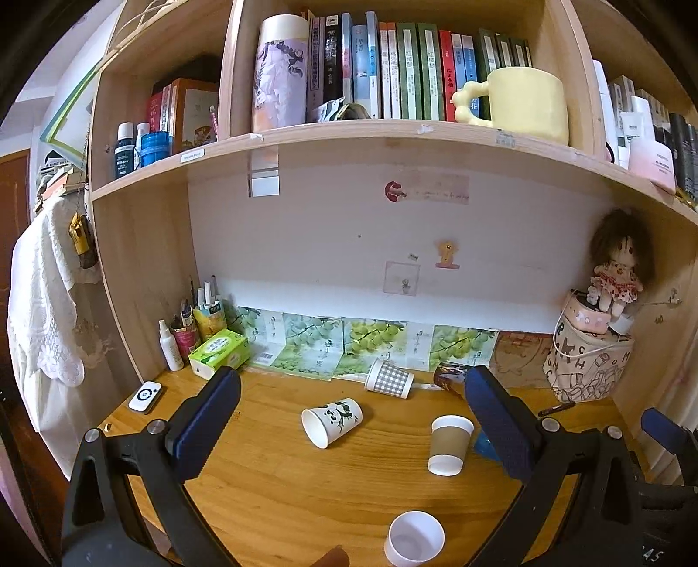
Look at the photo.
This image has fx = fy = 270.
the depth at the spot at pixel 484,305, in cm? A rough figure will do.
That's 54 cm.
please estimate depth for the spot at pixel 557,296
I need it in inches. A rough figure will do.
The camera is 19 in from the spot at pixel 557,296.
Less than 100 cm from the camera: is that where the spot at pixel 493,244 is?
Yep.
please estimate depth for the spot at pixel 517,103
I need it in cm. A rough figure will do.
It's 17 cm away.
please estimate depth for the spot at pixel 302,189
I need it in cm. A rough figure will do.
The camera is 54 cm from the spot at pixel 302,189.
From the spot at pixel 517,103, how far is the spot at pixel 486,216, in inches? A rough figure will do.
Approximately 12 in.
